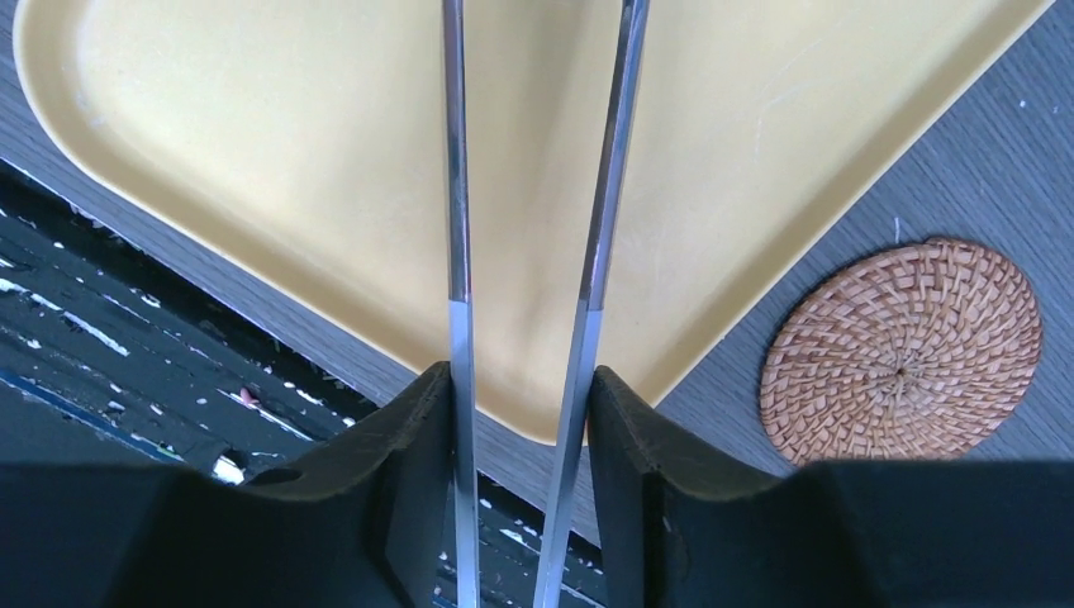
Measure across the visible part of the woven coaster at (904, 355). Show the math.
Actual span ~ 10.5 cm
Edge pixels: (768, 356), (1040, 344)
Apparent span = sqrt((1040 - 768)**2 + (356 - 344)**2) = 272 px
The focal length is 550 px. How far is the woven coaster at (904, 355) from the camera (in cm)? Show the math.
Distance from the camera = focal length * actual span / apparent span = 550 * 10.5 / 272 = 21.2 cm
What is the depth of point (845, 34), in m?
0.162
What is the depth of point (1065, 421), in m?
0.227
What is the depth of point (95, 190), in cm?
17.5
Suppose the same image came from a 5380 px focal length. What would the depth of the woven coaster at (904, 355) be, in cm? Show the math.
Distance from the camera = focal length * actual span / apparent span = 5380 * 10.5 / 272 = 207.7 cm
